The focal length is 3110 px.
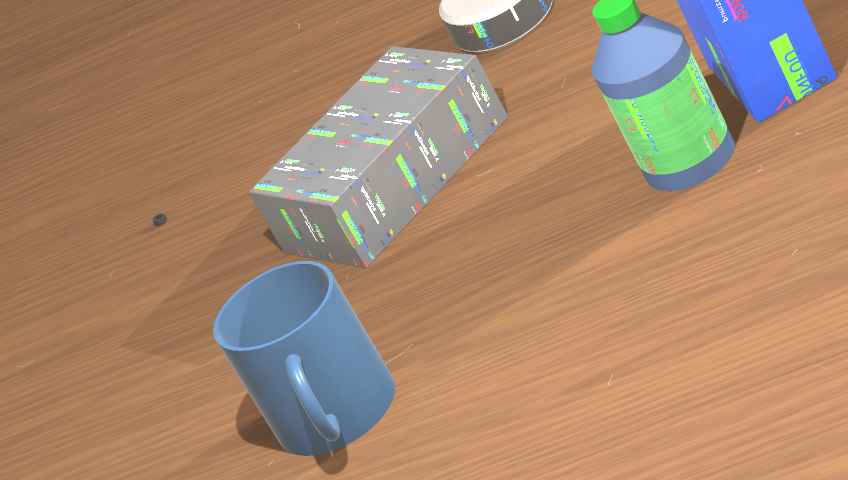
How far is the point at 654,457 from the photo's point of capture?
1915 mm

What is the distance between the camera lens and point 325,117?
7.566 feet

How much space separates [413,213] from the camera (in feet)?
7.408

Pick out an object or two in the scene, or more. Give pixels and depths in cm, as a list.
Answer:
- mug (305, 358): 203.3 cm

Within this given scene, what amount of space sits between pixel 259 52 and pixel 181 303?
33.4cm

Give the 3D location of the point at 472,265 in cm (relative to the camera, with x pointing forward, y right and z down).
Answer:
(217.5, 3.4, 1.8)

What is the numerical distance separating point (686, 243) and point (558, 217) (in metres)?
0.126

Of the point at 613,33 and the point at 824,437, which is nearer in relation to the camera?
the point at 824,437

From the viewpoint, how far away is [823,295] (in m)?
1.968

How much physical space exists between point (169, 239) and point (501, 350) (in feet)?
1.336

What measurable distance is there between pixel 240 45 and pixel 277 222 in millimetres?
358

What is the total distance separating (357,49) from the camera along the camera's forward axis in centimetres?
250.0

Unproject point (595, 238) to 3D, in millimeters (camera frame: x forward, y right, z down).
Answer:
(2134, 118, -1)

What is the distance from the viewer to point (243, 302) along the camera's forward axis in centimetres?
209.6

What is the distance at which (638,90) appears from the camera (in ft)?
6.851

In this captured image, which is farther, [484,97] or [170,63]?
[170,63]

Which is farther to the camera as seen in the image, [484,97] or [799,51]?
[484,97]

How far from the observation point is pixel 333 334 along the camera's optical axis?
6.694 feet
